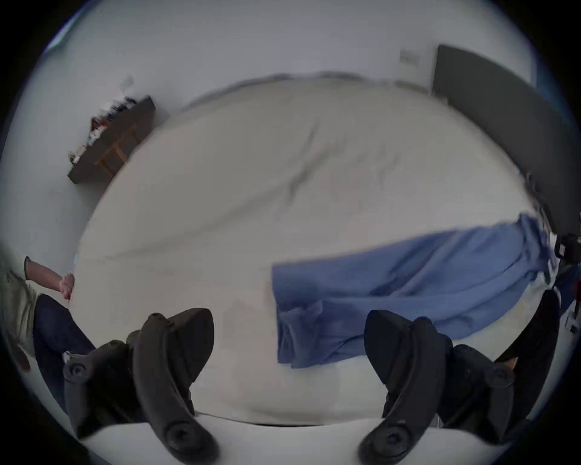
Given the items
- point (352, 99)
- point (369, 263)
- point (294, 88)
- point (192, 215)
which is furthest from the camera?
point (294, 88)

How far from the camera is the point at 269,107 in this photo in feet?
1.774

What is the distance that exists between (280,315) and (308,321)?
0.033 m

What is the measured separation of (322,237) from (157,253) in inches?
11.28

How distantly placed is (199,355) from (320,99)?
31.20 inches

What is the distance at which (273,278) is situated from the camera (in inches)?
8.22

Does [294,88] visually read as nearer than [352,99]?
No

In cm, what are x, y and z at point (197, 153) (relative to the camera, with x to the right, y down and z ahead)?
(-26.8, -23.0, 41.4)

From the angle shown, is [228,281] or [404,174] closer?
[228,281]

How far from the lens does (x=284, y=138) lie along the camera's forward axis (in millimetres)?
386

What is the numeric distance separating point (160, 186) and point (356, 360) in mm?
539

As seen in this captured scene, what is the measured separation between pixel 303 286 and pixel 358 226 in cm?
11.7

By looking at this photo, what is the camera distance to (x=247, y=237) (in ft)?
0.810

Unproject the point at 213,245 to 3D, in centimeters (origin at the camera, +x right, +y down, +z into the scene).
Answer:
(-11.8, 1.9, 24.6)

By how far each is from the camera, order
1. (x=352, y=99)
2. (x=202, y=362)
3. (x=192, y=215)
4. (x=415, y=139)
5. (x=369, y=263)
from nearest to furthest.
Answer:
(x=202, y=362)
(x=369, y=263)
(x=192, y=215)
(x=415, y=139)
(x=352, y=99)

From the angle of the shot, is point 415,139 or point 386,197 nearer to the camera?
point 386,197

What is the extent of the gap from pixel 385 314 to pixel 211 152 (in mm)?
491

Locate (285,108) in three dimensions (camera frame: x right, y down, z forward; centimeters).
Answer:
(-1.9, -44.8, 51.4)

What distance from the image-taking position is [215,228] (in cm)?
26.2

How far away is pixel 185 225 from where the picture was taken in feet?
0.902

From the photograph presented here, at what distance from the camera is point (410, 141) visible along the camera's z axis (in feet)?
1.170

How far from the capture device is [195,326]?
0.072m

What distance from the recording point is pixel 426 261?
0.630ft
